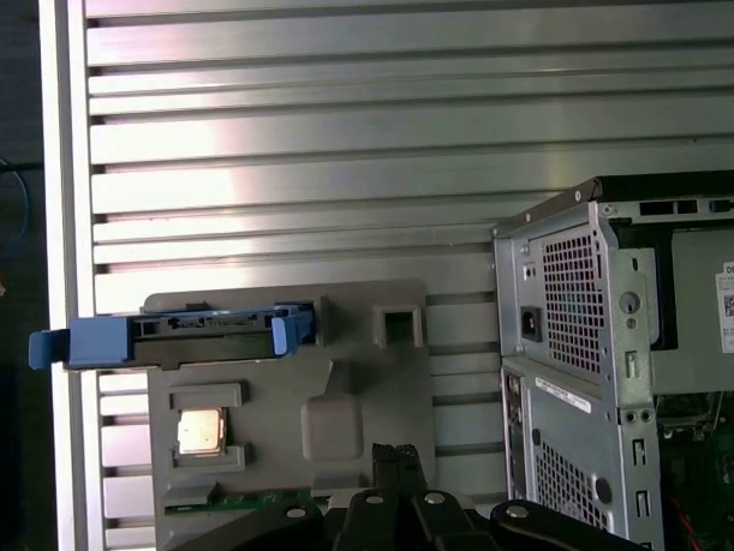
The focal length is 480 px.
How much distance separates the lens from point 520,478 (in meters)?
0.331

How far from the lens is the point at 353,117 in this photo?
37.9 cm

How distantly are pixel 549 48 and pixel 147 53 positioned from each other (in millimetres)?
325

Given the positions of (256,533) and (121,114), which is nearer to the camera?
(256,533)

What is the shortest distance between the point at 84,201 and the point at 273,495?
27.1 cm

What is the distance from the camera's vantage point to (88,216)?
372 mm

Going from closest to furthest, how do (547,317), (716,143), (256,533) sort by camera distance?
(256,533), (547,317), (716,143)

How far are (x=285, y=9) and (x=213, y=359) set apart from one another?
0.302 meters

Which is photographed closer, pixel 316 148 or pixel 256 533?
pixel 256 533

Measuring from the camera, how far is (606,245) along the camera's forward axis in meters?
0.207

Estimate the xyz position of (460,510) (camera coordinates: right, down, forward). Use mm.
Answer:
(21, 53, 106)

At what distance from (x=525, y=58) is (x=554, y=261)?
0.189 metres

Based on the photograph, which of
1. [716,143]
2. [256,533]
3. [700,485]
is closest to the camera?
[256,533]

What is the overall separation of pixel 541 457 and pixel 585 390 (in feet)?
0.264

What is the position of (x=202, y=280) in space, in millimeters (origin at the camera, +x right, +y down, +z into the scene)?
(-129, 4, 373)

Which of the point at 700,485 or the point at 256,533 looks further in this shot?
the point at 700,485

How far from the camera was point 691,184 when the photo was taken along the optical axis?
21.1cm

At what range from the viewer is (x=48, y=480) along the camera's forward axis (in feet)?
3.756

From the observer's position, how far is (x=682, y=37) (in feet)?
1.266

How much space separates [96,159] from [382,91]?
234 mm

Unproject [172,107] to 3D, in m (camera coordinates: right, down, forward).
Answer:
(-0.155, -0.134, 0.377)

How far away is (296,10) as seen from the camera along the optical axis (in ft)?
1.250

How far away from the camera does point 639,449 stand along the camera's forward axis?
20.2 cm
